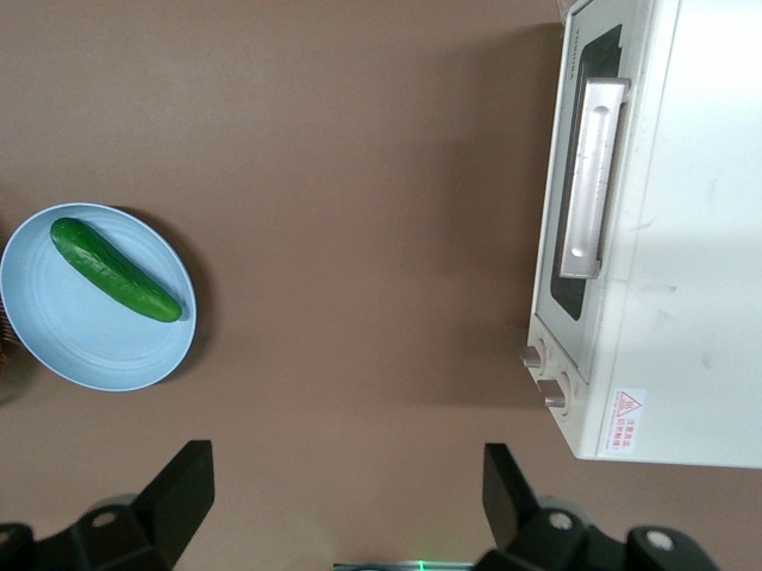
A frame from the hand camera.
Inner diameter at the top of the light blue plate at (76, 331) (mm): 216
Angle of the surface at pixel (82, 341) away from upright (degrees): 84
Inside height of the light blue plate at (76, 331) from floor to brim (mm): 18
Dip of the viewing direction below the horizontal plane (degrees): 74
